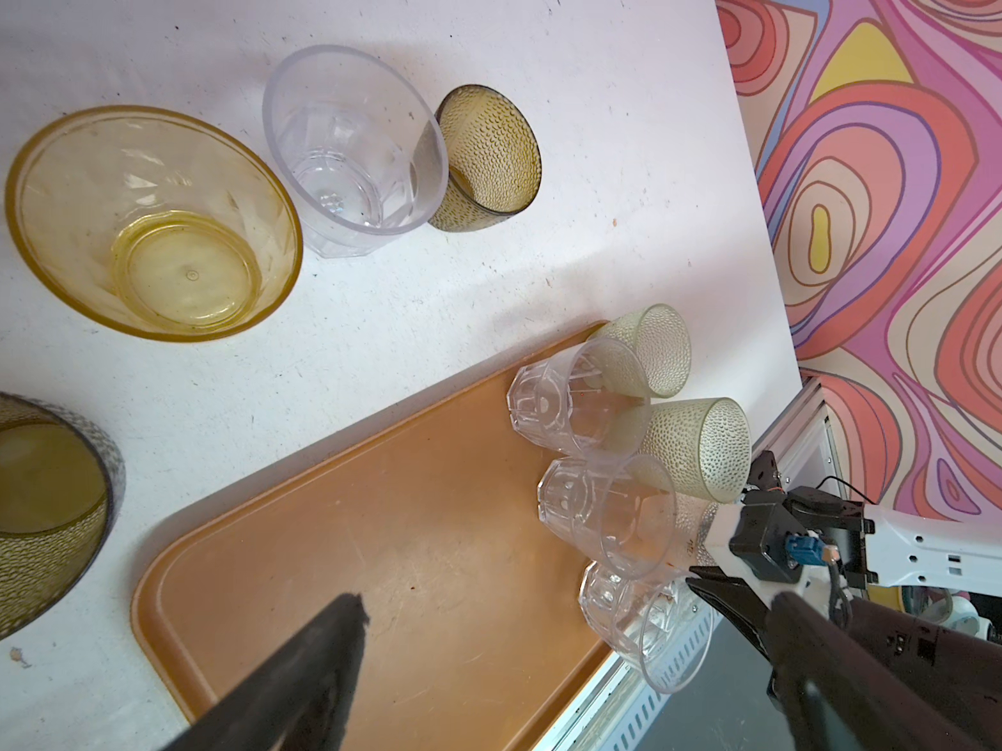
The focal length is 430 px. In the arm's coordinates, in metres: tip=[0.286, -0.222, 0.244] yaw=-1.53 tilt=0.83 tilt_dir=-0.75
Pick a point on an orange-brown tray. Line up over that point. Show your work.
Orange-brown tray: at (407, 523)
Spot straight below the gripper: (339, 488)
Offset right in the picture ~ 0.043 m
Offset up in the picture ~ -0.026 m
Picture right, in the arm's axes = (cos(yaw), sin(yaw)) = (cos(-1.53), sin(-1.53)) = (0.041, -0.999)
Picture up, in the arm's axes = (-sin(yaw), cos(yaw)) = (0.999, 0.041)
Move = offset right * picture right + offset up * picture up = 0.043 * (0.041, -0.999) + (-0.026) * (0.999, 0.041) = (-0.024, -0.044) m
Target = tip + move = (0.286, -0.222) + (-0.024, -0.044) = (0.262, -0.266) m
Distance to move = sqrt((-0.024)**2 + (-0.044)**2) = 0.050 m
Lined up before moving (within 0.02 m)? 0.050 >= 0.02, so no
